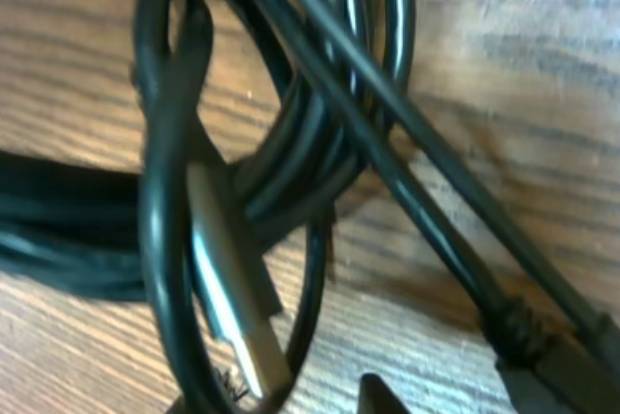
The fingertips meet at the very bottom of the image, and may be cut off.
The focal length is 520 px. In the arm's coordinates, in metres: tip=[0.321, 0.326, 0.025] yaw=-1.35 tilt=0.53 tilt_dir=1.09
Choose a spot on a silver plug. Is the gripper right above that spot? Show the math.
Silver plug: at (243, 314)
Where the gripper would land: (356, 341)
Gap right in the image ≈ 0.004 m
Gap up in the image ≈ 0.025 m
Image right, in the arm's axes = (cos(yaw), sin(yaw)) = (cos(-1.35), sin(-1.35)) = (0.219, -0.976)
Image up, in the arm's axes = (-sin(yaw), cos(yaw)) = (0.976, 0.219)
Move = gap right * image right + gap up * image up = 0.004 * (0.219, -0.976) + 0.025 * (0.976, 0.219) = (0.025, 0.002) m
New position = tip + move = (0.321, 0.326) + (0.025, 0.002) = (0.346, 0.328) m
Length of the move = sqrt(0.025^2 + 0.002^2) = 0.025 m
Lined up (within 0.02 m)? 0.025 >= 0.02, so no
